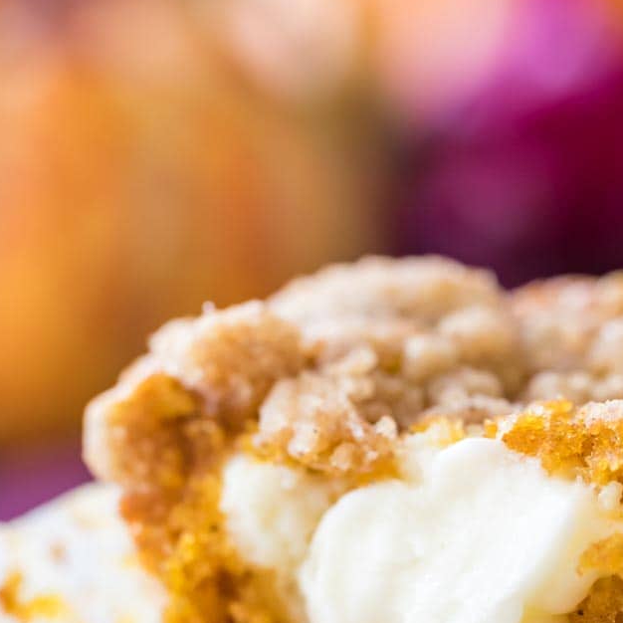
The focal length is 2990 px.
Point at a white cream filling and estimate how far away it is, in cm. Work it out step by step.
Pixel: (428, 552)
Opposite edges: (231, 534), (592, 567)
Size in pixels = sqrt((592 - 231)**2 + (567 - 534)**2) = 363 px
True size ~ 2.5 cm
Distance = focal length * true size / size in pixels = 2990 * 2.5 / 363 = 20.6 cm
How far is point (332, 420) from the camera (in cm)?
21.1
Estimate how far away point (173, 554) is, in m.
0.220
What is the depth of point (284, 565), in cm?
21.5
